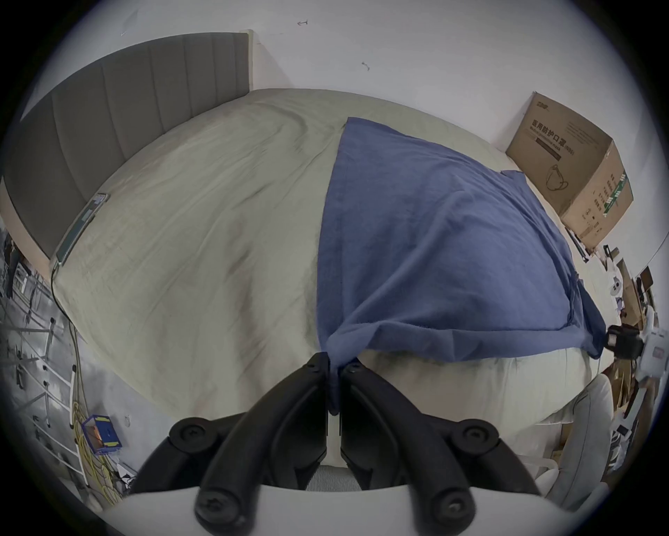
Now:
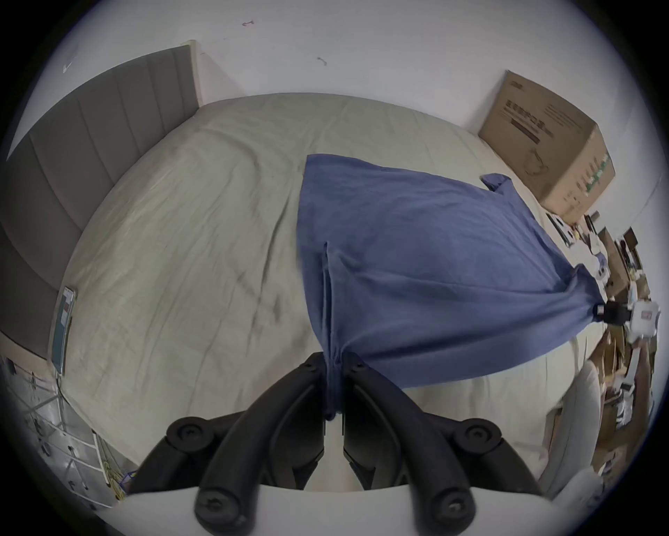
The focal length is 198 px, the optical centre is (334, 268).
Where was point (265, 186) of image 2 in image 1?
[309, 137]
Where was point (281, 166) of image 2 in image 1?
[324, 129]
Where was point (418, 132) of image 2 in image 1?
[447, 134]
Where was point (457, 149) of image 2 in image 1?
[482, 154]
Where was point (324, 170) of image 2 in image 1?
[360, 135]
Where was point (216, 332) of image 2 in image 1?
[242, 212]
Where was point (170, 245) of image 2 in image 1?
[216, 161]
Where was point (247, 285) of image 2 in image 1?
[282, 186]
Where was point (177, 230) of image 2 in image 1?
[226, 153]
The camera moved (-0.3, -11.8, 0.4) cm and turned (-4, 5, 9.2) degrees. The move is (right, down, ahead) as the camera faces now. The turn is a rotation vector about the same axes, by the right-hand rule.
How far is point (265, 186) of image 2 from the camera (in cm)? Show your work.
Same point in image 1: (309, 137)
Lens distortion: too large to triangulate
Depth by eye ~ 27.9 cm
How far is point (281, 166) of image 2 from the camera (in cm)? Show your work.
Same point in image 1: (324, 129)
Lens distortion: too large to triangulate
Depth by eye ~ 31.0 cm
